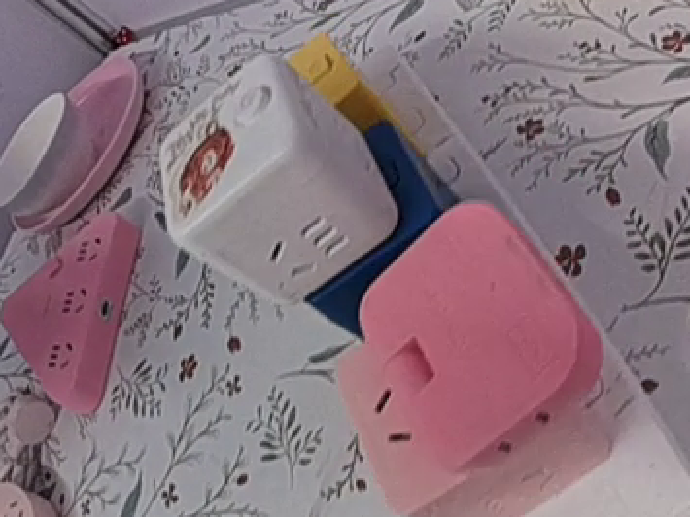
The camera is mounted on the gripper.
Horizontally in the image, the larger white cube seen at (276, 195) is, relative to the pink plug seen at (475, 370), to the left.
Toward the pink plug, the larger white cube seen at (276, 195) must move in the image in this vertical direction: down.
